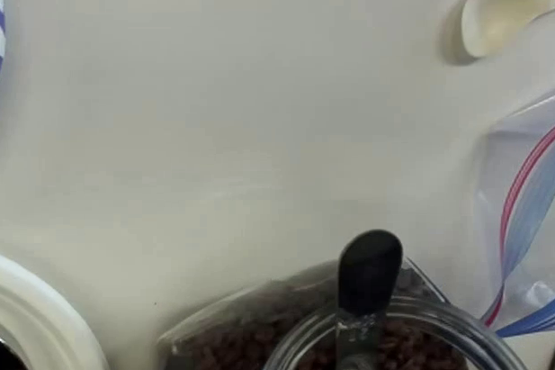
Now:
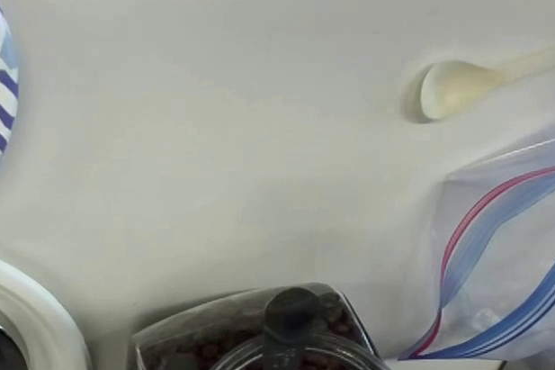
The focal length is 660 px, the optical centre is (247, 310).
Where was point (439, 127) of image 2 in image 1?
[481, 68]
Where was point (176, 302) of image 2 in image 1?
[204, 297]
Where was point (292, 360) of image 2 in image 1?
[372, 330]
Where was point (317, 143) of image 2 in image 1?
[350, 93]
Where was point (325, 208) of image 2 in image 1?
[363, 172]
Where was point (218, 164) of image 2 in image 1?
[241, 123]
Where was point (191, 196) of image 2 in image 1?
[213, 165]
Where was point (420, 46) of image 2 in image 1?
out of view
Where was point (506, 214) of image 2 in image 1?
out of view
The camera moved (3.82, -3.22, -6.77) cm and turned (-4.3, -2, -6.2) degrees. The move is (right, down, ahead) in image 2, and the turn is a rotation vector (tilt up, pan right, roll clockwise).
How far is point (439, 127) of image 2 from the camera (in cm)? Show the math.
Match in image 1: (481, 68)
Lens distortion: small
Corrected for the turn = (481, 68) rotated by (4.3, 2, 6.2) degrees = (544, 36)
Shift in x = 544 - 439 = 105 px
Pixels from centre = 544 - 247 = 297 px
Depth = (focal length * move right - pixels from centre * move ahead) / shift = (660 * 3.82 - 297 * (-6.77)) / 105 = (2521.2 - (-2010.69)) / 105 = 4531.89 / 105 = 43.2 cm
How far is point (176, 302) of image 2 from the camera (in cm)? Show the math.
Match in image 1: (204, 297)
Lens distortion: small
Corrected for the turn = (204, 297) rotated by (4.3, 2, 6.2) degrees = (231, 244)
Shift in y = 244 - 302 = -58 px
Pixels from centre = 244 - 310 = -66 px
Depth = (focal length * move down - pixels from centre * move ahead) / shift = (660 * (-3.22) - (-66) * (-6.77)) / (-58) = (-2125.2 - 446.82) / (-58) = -2572.02 / (-58) = 44.3 cm
